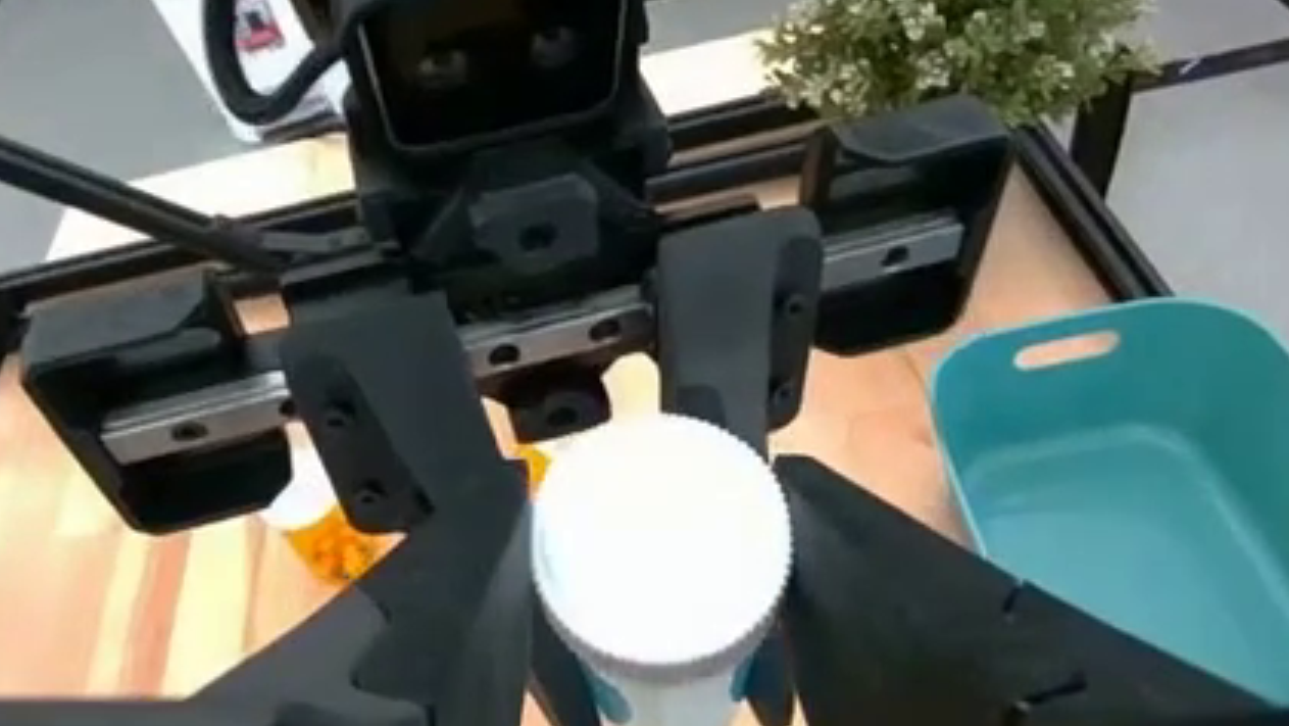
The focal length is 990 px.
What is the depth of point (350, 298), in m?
0.176
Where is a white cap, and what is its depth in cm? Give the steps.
Position in the image: (662, 510)
Opposite edges: (662, 415), (662, 678)
Span in pixels = 678 - 415 = 263 px
Actual span: about 2.6 cm
Depth = focal length * actual span / span in pixels = 990 * 2.6 / 263 = 9.8 cm
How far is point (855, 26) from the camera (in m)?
0.486
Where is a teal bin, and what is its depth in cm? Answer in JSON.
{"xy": [1174, 485], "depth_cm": 45.5}
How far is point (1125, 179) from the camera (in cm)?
175.1
